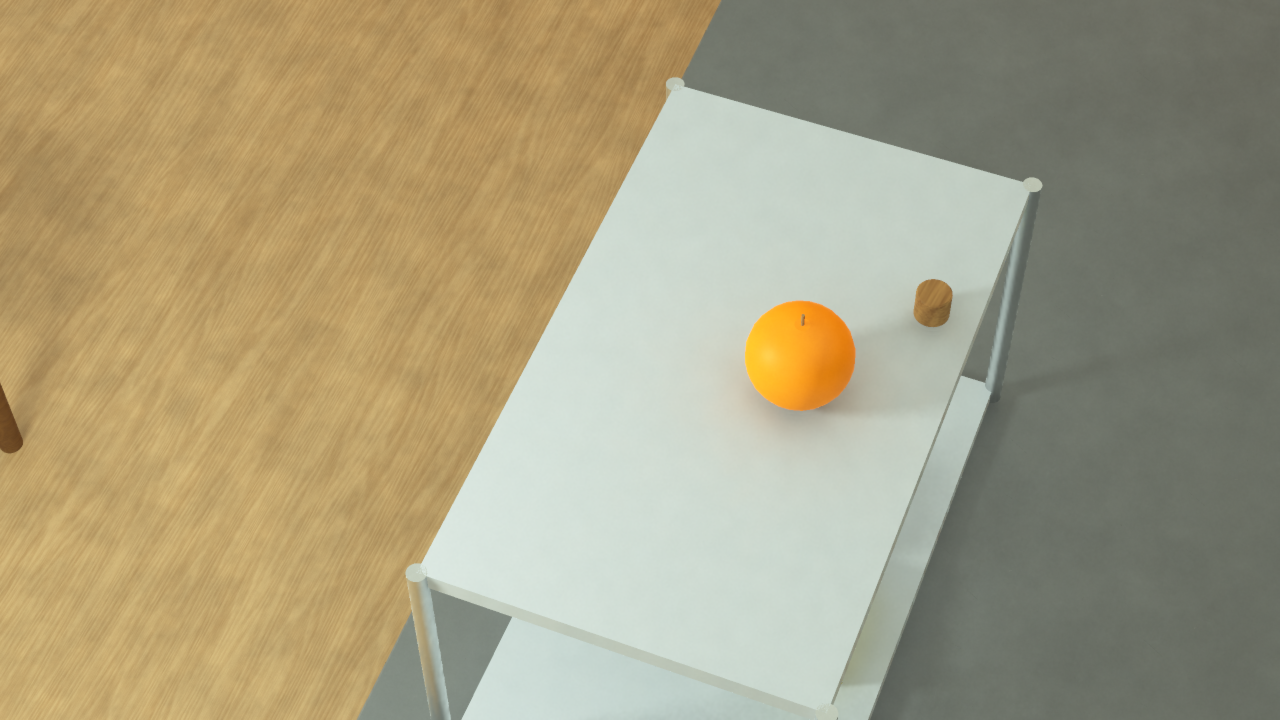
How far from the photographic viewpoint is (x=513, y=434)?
1623mm

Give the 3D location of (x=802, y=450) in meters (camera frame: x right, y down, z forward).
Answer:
(0.114, 0.064, 1.612)

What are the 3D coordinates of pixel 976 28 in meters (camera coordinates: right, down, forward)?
(0.329, -0.324, 2.244)

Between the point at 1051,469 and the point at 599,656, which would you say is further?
the point at 1051,469

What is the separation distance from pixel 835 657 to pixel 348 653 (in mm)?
1152

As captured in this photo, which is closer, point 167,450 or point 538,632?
point 538,632

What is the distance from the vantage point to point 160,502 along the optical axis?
2.69 meters

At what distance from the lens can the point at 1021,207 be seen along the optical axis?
1.74m

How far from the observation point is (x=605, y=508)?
158.5 centimetres

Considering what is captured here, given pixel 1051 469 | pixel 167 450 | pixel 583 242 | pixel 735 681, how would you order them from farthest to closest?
pixel 583 242
pixel 167 450
pixel 1051 469
pixel 735 681

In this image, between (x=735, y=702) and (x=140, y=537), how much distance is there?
1090mm

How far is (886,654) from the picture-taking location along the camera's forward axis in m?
1.81

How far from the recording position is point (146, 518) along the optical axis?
2.67 m

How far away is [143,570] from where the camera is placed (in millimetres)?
2631

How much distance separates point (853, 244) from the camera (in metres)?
1.72

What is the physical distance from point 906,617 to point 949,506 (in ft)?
0.39

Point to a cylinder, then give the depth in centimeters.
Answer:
(933, 303), 165.8 centimeters

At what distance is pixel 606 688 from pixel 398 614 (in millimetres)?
836
